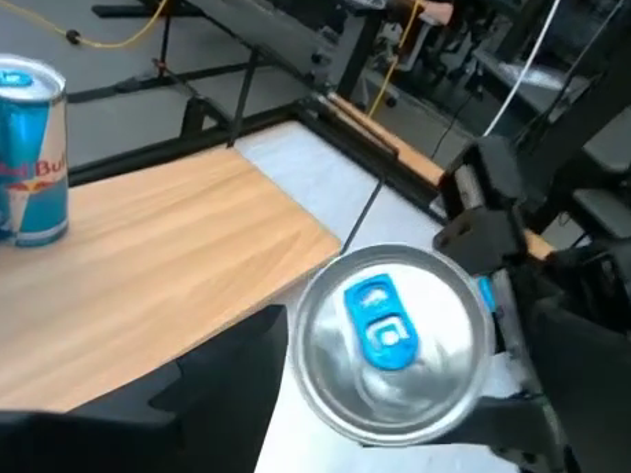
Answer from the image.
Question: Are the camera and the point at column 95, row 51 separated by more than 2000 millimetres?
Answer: Yes.

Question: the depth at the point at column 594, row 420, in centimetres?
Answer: 7.6 centimetres.

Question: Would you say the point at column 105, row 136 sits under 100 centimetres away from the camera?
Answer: No.

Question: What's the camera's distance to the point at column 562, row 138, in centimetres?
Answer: 51.9 centimetres.

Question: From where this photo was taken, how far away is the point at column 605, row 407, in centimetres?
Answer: 7.2 centimetres.

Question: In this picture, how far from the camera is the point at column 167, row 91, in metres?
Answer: 2.373 metres.

